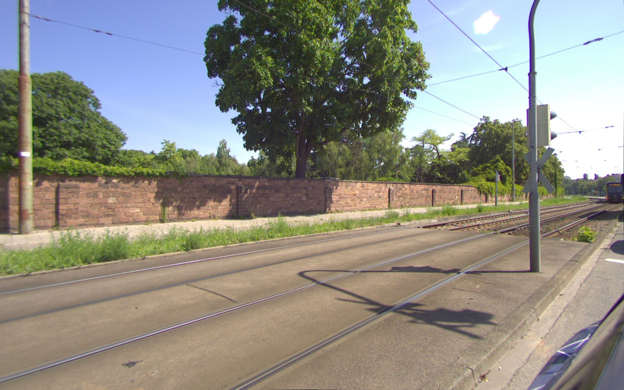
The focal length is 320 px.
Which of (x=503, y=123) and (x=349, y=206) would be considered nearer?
(x=349, y=206)

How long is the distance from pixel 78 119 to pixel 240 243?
4609 cm

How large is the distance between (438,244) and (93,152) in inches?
1867

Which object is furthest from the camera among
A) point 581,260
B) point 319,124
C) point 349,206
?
point 349,206

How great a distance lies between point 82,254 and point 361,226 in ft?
30.1

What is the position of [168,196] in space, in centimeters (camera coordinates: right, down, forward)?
(-578, 22, 1336)

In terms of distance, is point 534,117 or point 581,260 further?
point 581,260

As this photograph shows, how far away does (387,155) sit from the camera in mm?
54819

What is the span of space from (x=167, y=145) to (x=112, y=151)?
30403mm

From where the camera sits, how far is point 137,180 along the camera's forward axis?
12.6 meters

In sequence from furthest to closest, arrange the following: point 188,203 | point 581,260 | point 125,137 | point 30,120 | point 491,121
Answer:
point 491,121
point 125,137
point 30,120
point 188,203
point 581,260

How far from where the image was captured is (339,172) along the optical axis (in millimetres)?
73085

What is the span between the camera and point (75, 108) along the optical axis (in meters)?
42.7

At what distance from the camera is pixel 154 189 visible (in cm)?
1297

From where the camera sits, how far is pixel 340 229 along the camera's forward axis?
11664mm

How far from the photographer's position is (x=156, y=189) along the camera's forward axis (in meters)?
13.0

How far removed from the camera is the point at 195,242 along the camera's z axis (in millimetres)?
8039

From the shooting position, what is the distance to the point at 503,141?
2516 inches

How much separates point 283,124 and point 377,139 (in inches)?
1528

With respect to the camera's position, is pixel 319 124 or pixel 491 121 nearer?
pixel 319 124

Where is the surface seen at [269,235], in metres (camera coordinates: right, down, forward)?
(-1.14, 1.27, 9.60)

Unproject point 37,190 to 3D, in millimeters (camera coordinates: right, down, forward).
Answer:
(-8756, -14, 10435)

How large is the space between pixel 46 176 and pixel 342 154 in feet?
183
